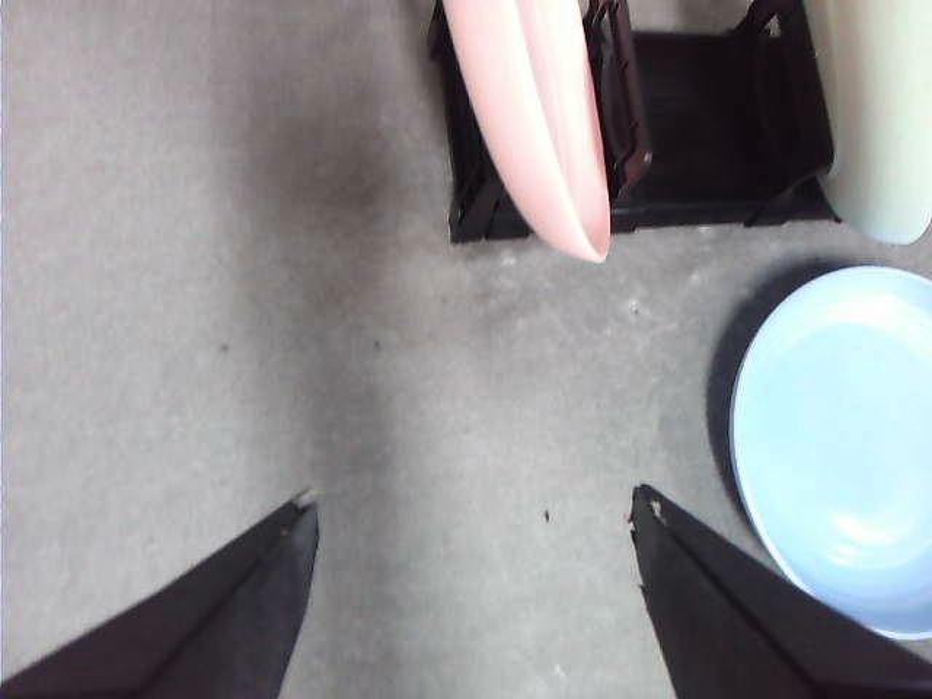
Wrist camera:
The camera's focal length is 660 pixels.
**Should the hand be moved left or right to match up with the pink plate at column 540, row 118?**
Right

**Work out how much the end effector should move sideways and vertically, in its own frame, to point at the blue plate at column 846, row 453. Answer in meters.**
Right: 0.212m; down: 0.119m

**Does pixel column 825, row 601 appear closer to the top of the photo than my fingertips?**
No

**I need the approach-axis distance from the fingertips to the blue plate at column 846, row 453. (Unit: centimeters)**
23.3cm

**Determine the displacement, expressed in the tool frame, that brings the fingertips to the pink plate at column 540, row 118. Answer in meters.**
Right: 0.019m; up: 0.066m; forward: 0.119m

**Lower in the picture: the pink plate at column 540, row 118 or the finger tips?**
The finger tips

